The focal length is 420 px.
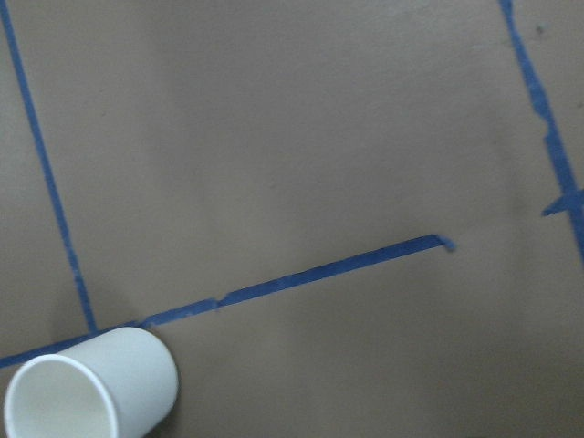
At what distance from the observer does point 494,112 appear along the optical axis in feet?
0.94

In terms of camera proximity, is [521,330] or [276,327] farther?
[276,327]

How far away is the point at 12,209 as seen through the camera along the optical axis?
402 mm

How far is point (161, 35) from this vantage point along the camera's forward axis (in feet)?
1.16

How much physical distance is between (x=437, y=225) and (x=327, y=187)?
0.277ft

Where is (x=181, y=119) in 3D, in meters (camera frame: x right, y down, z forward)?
(-0.093, -0.082, 0.351)

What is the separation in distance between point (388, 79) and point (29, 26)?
1.094 feet

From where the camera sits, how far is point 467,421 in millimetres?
299

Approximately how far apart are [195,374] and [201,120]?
0.21m

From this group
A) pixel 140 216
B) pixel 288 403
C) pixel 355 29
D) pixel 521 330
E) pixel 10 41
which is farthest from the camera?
pixel 10 41

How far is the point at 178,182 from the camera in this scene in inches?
13.95

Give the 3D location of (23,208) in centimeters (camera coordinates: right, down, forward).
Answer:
(-25.5, -0.9, 39.8)

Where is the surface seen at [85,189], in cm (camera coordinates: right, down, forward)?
(-18.7, -2.5, 37.9)

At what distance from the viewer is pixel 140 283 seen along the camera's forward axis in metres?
0.37

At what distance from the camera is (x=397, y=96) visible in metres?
0.30

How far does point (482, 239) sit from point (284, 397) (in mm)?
193

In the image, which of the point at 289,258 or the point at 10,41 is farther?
the point at 10,41

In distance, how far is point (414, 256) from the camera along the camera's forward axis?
30.5 cm

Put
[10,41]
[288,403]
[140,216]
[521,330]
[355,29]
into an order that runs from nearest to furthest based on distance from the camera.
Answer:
[521,330]
[355,29]
[288,403]
[140,216]
[10,41]

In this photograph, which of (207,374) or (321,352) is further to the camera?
(207,374)

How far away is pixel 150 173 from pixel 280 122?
123mm

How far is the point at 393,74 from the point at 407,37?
0.03 m

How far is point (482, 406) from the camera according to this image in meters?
0.30
